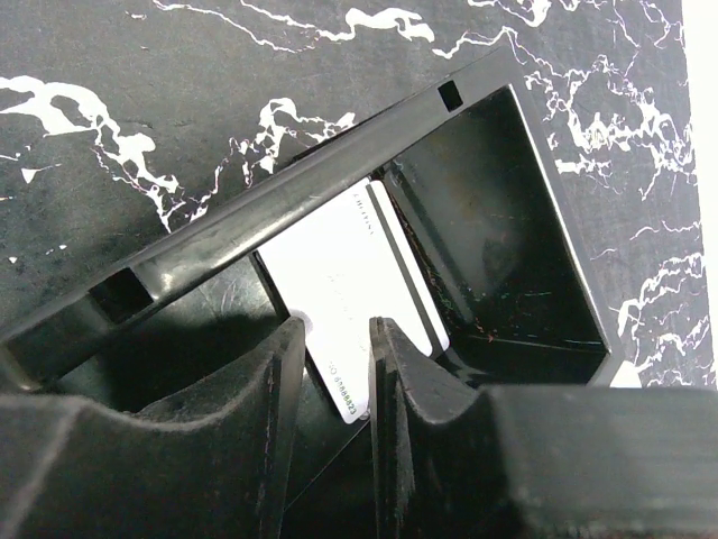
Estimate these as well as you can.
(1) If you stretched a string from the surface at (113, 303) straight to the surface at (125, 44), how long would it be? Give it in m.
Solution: 0.114 m
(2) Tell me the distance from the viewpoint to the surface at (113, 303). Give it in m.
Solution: 0.069 m
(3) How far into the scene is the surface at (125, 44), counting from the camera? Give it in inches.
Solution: 5.6 in
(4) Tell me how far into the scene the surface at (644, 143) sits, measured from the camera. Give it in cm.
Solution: 35.1 cm
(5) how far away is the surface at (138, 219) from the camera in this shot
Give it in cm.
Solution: 14.3 cm
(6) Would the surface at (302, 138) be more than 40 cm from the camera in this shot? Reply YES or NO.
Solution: NO
